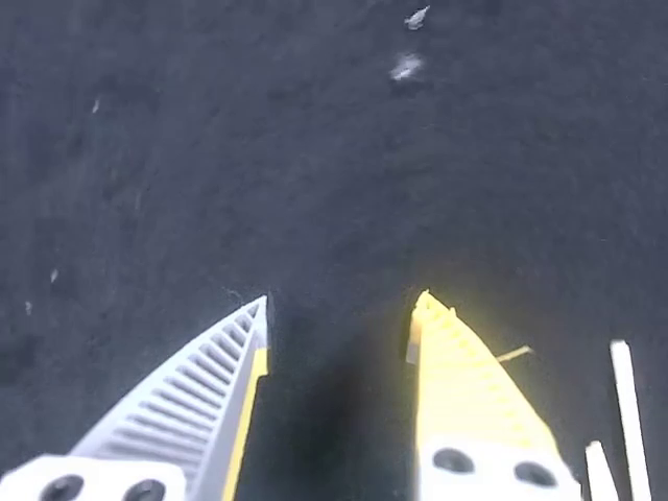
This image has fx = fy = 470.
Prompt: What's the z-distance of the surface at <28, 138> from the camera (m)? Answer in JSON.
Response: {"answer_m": 0.131}

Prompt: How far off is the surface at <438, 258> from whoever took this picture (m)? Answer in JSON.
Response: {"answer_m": 0.170}

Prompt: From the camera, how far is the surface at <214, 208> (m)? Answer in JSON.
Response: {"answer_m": 0.147}

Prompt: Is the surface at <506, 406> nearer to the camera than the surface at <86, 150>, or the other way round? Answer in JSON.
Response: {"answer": "surface at <506, 406>"}

